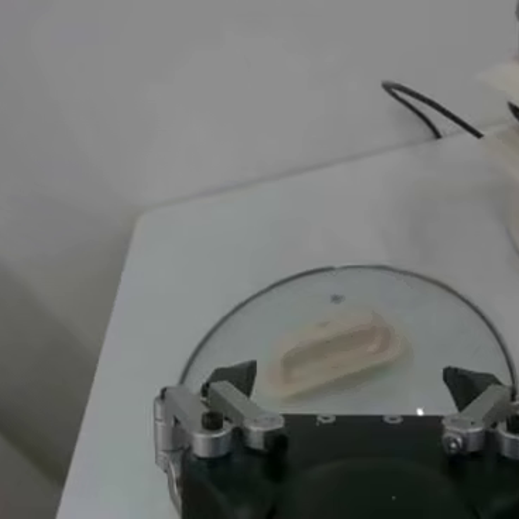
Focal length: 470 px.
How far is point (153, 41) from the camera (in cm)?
55.2
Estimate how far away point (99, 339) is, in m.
0.769
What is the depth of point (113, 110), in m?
0.586
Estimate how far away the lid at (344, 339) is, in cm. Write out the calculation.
Actual size: about 27.1 cm
Endpoints: (203, 339), (501, 339)
Size in pixels = 501 - 203 = 298 px
Depth = focal length * actual size / size in pixels = 470 * 27.1 / 298 = 42.7 cm
